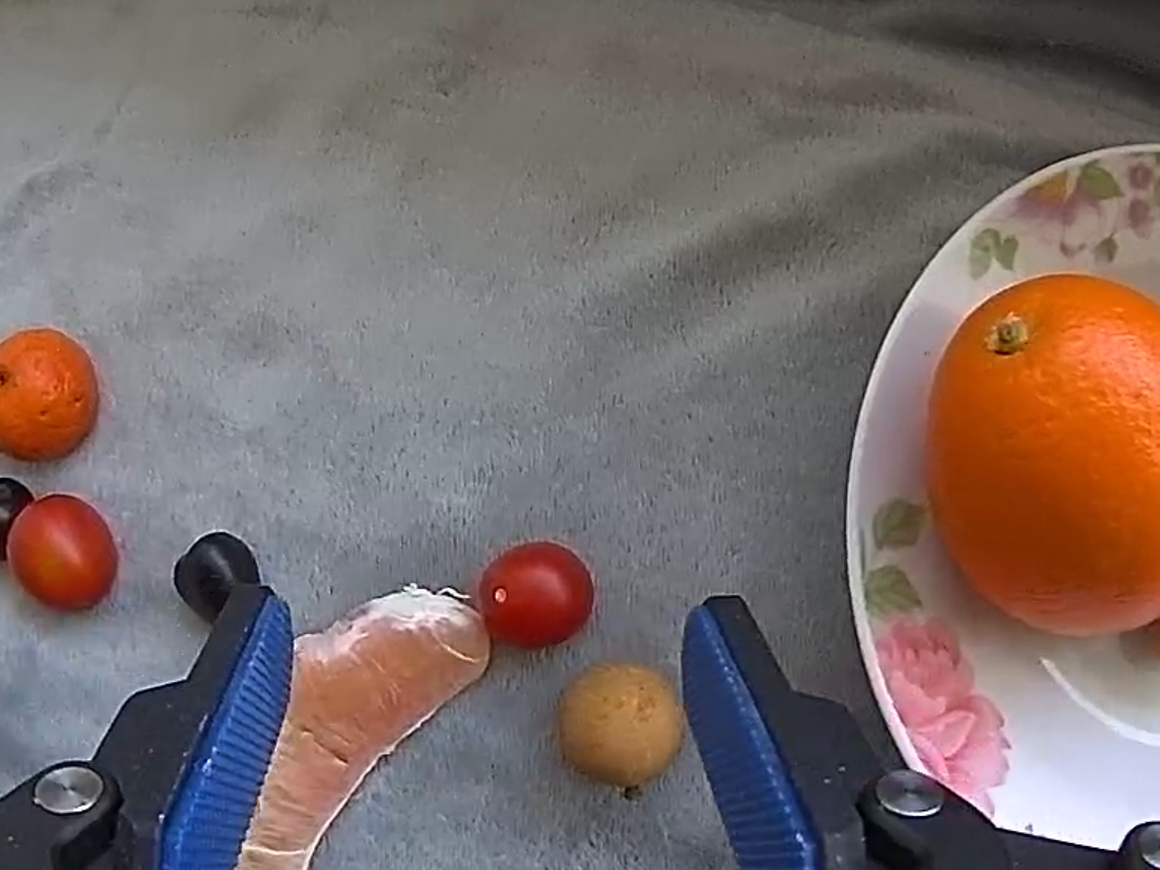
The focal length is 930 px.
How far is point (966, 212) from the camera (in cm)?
21.2
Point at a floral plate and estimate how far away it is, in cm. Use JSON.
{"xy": [1018, 720], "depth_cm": 15.9}
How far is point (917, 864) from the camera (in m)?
0.065
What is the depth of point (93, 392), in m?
0.262
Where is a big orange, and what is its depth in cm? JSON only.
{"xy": [1085, 428], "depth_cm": 12.6}
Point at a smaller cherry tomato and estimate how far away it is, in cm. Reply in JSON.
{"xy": [534, 598], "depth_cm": 19.4}
